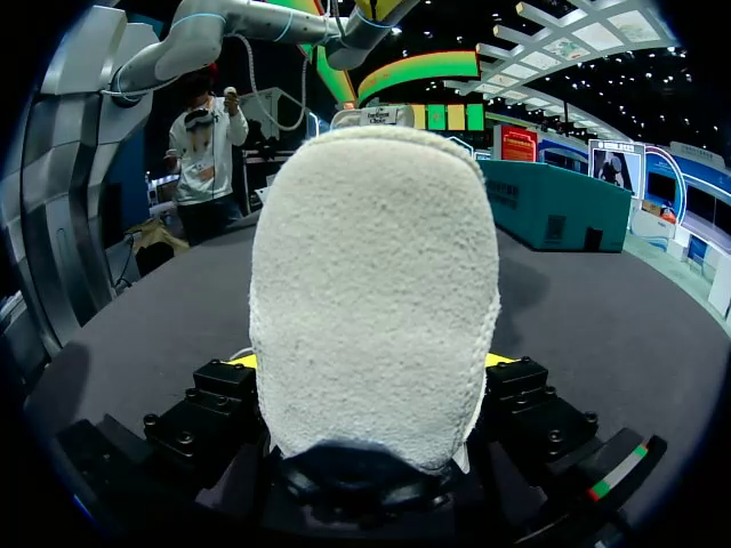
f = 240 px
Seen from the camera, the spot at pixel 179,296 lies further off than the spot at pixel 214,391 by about 15.4 centimeters.
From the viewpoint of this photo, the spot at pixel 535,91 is 495.0 centimeters away.
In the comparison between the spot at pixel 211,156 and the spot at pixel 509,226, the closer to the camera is the spot at pixel 509,226.
